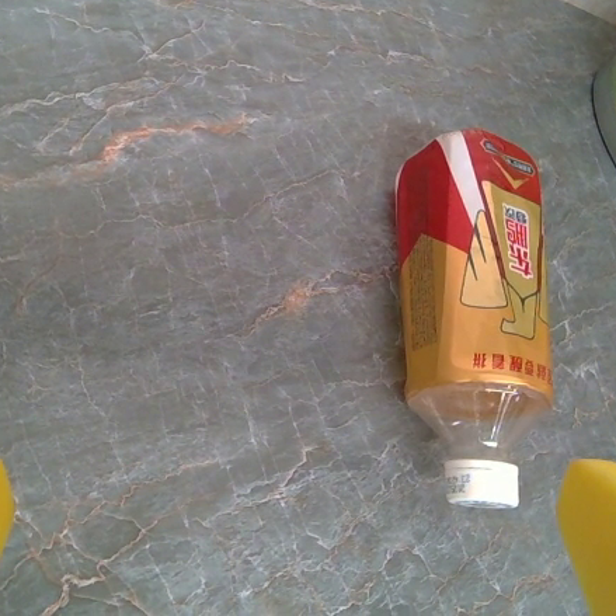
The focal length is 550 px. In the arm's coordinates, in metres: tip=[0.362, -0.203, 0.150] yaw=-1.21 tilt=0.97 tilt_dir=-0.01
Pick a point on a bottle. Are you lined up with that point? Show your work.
Bottle: at (469, 195)
Going straight down, the gripper lands at: (116, 510)
Gap right in the image ≈ 0.139 m
Gap up in the image ≈ 0.141 m
Image right, in the arm's axes = (cos(yaw), sin(yaw)) = (cos(-1.21), sin(-1.21)) = (0.353, -0.936)
Image up, in the arm's axes = (-sin(yaw), cos(yaw)) = (0.936, 0.353)
Move = gap right × image right + gap up × image up = 0.139 × (0.353, -0.936) + 0.141 × (0.936, 0.353) = (0.181, -0.080) m
New position = tip + move = (0.362, -0.203) + (0.181, -0.080) = (0.543, -0.283) m
Length of the move = √(0.181² + (-0.080)²) = 0.198 m
Lined up (within 0.02 m)? 0.198 ≥ 0.02, so no
